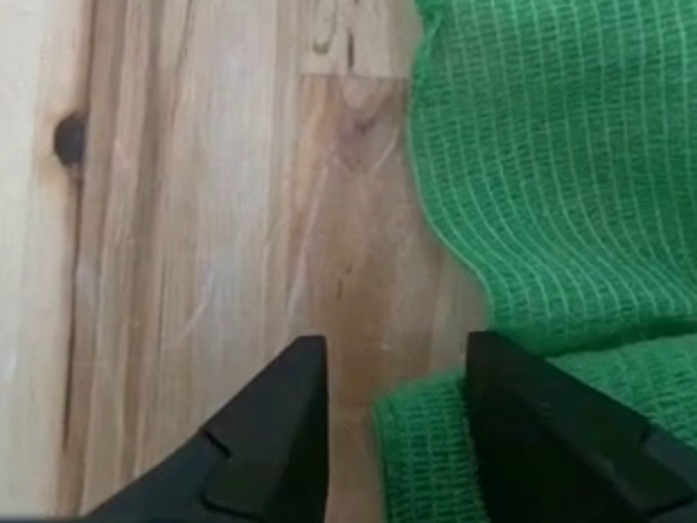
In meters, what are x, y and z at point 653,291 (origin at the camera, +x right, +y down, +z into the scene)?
(0.041, 0.004, 0.101)

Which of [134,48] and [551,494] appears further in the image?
[134,48]

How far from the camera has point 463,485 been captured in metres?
0.10

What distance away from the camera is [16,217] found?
10.3 centimetres

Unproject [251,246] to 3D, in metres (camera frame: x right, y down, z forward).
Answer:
(-0.014, -0.002, 0.103)

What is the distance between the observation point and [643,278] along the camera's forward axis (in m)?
0.10

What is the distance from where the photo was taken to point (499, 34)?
0.339 feet

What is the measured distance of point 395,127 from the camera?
0.10m

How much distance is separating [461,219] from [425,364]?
0.02 metres

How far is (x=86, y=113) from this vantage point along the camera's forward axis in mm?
102

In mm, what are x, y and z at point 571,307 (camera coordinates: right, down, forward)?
(30, 6, 100)

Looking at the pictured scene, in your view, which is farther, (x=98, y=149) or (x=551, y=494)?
(x=98, y=149)

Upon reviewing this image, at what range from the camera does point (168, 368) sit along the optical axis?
0.342 ft

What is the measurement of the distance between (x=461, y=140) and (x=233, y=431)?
0.178 ft

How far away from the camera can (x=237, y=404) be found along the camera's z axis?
0.08 m

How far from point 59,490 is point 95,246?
0.118ft

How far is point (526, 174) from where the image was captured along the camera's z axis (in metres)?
0.10

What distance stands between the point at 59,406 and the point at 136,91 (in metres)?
0.05

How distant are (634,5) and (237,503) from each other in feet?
0.28

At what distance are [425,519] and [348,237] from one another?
0.04 meters
